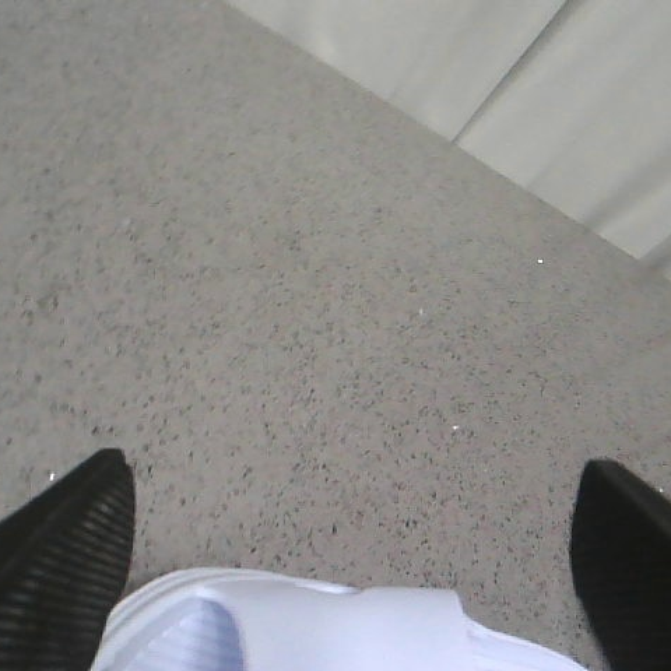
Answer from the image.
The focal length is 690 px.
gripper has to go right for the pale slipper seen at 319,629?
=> no
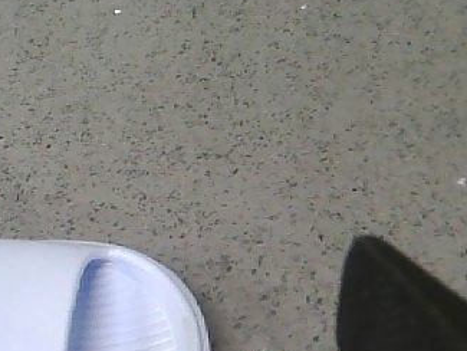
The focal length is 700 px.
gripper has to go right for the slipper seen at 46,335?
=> no
